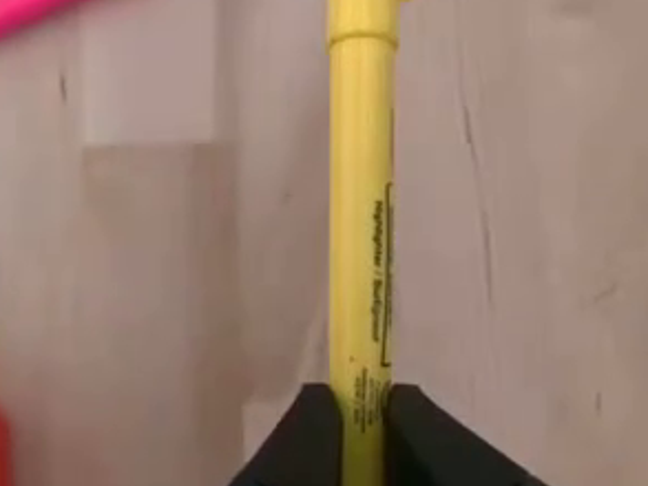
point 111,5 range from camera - 0.222 m
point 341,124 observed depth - 0.104 m
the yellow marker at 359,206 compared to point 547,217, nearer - The yellow marker at 359,206
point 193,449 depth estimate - 0.206 m
